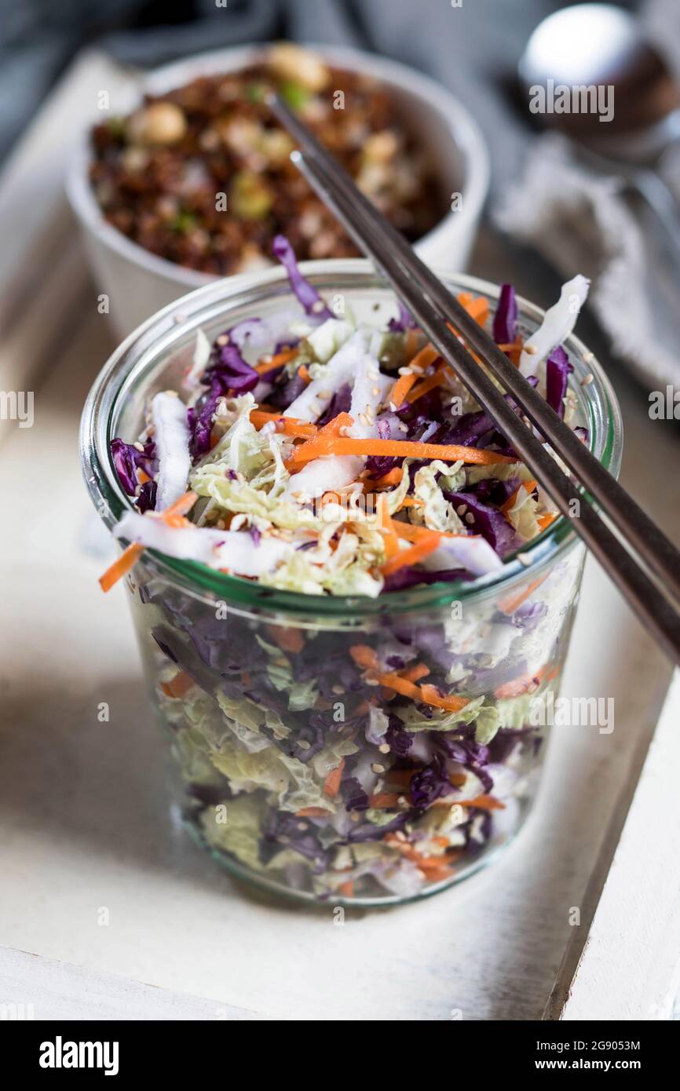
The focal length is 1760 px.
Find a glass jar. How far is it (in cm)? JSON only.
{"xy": [304, 657], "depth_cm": 32.0}
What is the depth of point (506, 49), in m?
0.585
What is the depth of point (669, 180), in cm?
54.0
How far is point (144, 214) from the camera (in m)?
0.483
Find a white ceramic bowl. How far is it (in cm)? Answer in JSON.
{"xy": [414, 100], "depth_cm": 52.3}
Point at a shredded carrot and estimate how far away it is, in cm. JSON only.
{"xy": [393, 450], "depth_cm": 32.8}
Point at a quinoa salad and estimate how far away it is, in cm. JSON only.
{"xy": [243, 164], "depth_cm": 49.0}
